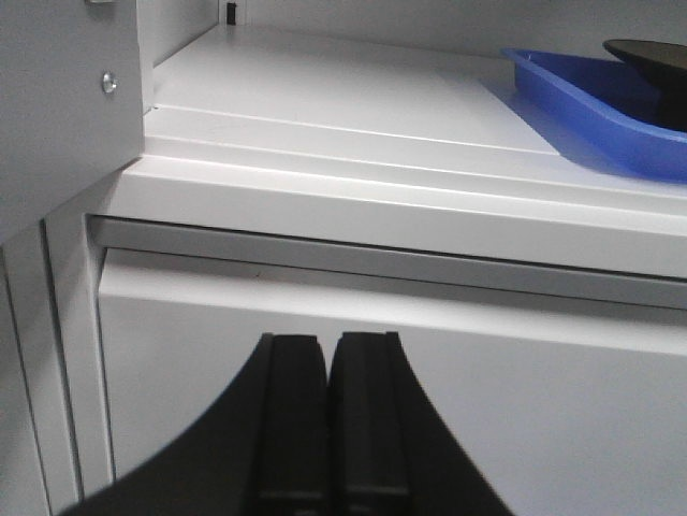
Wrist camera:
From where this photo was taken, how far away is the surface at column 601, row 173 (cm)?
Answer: Approximately 29.3 centimeters
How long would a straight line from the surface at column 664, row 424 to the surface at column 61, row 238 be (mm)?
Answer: Approximately 339 millimeters
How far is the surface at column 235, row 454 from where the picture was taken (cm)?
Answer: Approximately 7.0 centimeters
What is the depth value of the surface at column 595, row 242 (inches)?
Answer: Approximately 10.0 inches
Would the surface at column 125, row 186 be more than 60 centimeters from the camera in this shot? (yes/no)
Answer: No
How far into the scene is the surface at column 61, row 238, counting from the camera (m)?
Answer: Approximately 0.250 meters
